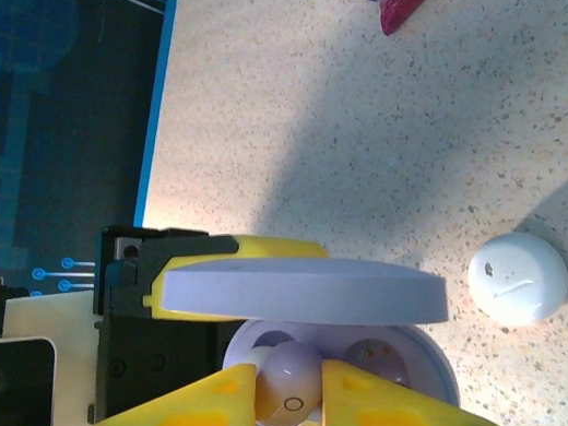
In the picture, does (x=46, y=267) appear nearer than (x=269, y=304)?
No

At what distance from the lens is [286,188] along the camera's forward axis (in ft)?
1.340

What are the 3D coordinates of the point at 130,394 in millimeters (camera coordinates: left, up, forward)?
(54, -64, 148)

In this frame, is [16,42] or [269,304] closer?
[269,304]

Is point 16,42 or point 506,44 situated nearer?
point 506,44

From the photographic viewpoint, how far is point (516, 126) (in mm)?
251

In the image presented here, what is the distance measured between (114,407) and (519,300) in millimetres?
196

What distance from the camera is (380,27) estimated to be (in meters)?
0.340

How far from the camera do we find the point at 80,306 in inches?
6.27

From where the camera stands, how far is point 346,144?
0.354 meters

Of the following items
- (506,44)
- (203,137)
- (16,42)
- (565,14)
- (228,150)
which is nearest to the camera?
(565,14)

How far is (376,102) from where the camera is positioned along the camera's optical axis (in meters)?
0.335

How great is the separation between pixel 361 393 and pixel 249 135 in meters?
0.412

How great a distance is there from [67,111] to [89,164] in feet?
0.276

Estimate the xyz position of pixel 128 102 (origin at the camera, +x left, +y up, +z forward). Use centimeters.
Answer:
(25.6, 18.2, 70.7)

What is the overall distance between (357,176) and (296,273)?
28.1cm

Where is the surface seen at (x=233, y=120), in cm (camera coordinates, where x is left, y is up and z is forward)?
(5.8, 10.6, 49.7)

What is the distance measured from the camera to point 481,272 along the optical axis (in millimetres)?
236

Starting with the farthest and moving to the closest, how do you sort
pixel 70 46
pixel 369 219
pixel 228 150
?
pixel 70 46
pixel 228 150
pixel 369 219

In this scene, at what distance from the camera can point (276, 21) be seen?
1.481 ft

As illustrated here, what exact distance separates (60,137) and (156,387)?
1.974 ft

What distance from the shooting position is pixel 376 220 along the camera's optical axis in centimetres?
32.2

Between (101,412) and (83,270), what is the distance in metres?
0.611
